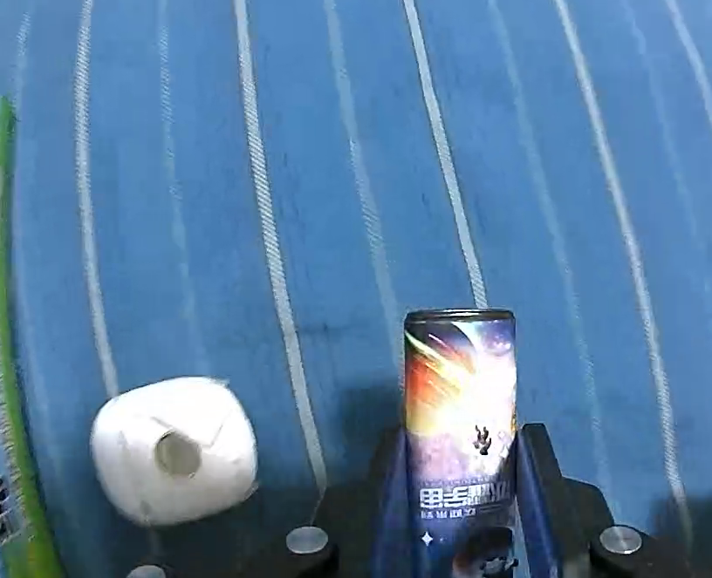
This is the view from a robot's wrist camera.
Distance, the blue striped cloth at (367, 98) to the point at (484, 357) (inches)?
4.8 in.
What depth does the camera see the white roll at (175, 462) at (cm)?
15.7 cm.
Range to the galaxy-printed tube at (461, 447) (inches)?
4.4 in.
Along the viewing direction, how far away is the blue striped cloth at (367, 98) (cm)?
19.4 cm.
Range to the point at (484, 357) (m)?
0.111 m.
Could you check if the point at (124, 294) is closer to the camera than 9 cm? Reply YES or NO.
NO.
